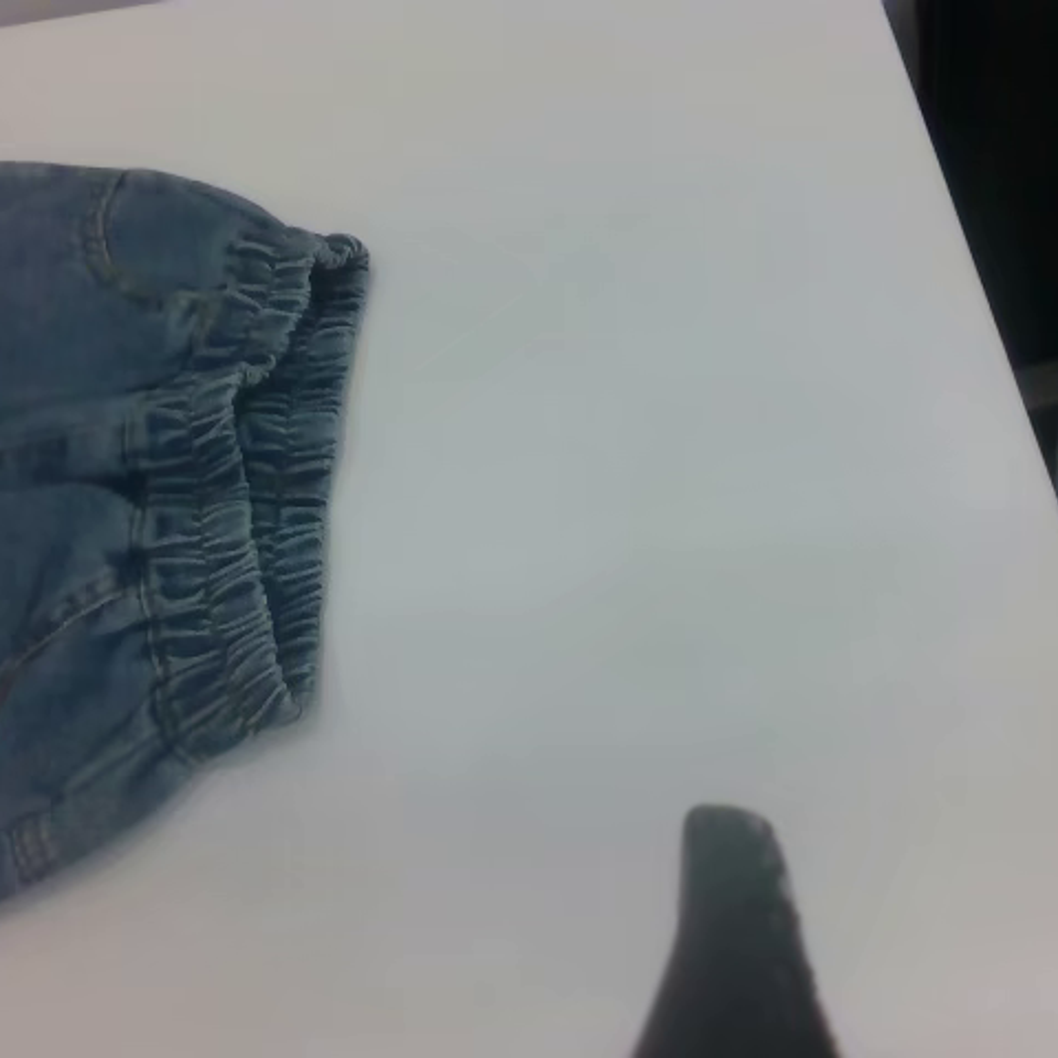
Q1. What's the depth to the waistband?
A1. 19.2 in

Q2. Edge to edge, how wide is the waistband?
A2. 2.7 in

